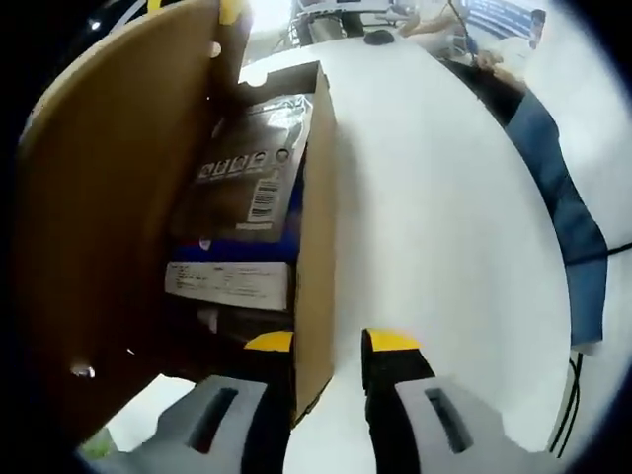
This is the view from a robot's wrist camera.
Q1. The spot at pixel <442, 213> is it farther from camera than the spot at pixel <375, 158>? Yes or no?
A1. no

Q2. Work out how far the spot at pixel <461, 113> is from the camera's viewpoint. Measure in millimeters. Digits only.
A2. 216

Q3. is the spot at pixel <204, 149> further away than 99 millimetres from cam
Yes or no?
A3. yes

